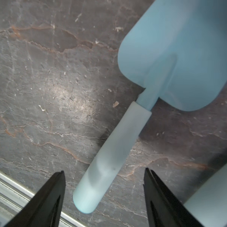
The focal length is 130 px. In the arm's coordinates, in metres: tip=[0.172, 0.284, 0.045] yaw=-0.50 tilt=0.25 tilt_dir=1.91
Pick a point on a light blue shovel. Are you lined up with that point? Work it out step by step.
Light blue shovel: pixel (188, 49)
Where the gripper would land: (104, 173)
Error right in the image ≈ 0.055 m
Error up in the image ≈ 0.089 m
Image right, in the arm's axes = (cos(yaw), sin(yaw)) = (cos(-0.50), sin(-0.50)) = (0.878, -0.479)
Image up, in the arm's axes = (-sin(yaw), cos(yaw)) = (0.479, 0.878)
Move = error right × image right + error up × image up = 0.055 × (0.878, -0.479) + 0.089 × (0.479, 0.878) = (0.091, 0.052) m
New position = tip + move = (0.172, 0.284) + (0.091, 0.052) = (0.263, 0.336) m
Distance to move = √(0.091² + 0.052²) = 0.105 m
Lined up (within 0.02 m)? 0.105 ≥ 0.02, so no
